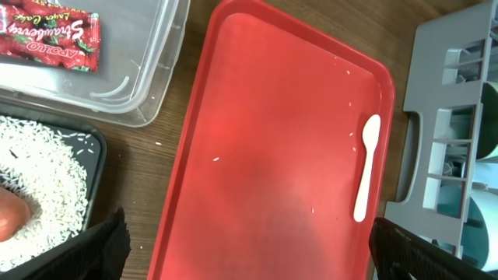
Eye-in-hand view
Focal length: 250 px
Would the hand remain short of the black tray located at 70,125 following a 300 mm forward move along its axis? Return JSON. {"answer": false}
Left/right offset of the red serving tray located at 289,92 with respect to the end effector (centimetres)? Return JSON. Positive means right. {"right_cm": 5.3}
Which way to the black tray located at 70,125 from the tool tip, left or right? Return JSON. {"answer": "left"}
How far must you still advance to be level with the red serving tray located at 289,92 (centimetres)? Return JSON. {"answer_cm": 25.2}
